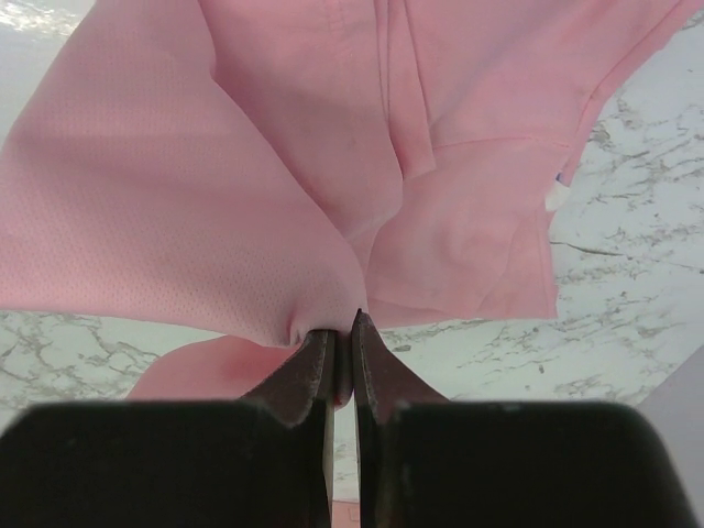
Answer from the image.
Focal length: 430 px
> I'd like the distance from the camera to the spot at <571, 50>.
roughly 211 millimeters
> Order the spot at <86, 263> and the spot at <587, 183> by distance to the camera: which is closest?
the spot at <86, 263>
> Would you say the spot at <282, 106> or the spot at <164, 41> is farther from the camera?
the spot at <282, 106>
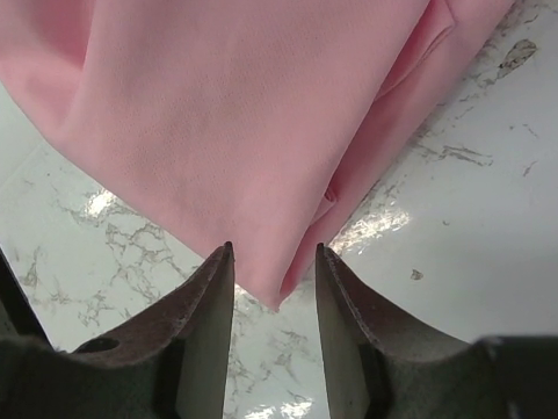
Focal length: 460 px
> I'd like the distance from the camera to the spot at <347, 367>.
roughly 86 millimeters
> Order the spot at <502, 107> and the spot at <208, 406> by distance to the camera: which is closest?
the spot at <208, 406>
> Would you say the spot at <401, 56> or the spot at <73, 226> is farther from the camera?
the spot at <73, 226>
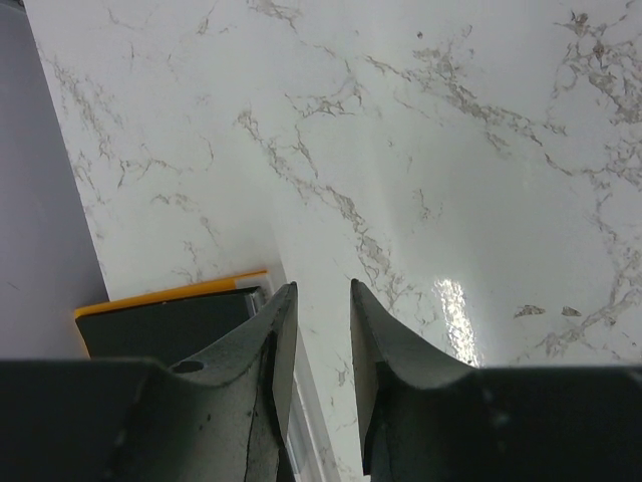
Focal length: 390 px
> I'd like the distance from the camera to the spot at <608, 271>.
roughly 206 millimeters
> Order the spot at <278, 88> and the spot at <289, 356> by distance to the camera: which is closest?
the spot at <289, 356>
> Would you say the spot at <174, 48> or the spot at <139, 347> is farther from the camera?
the spot at <139, 347>
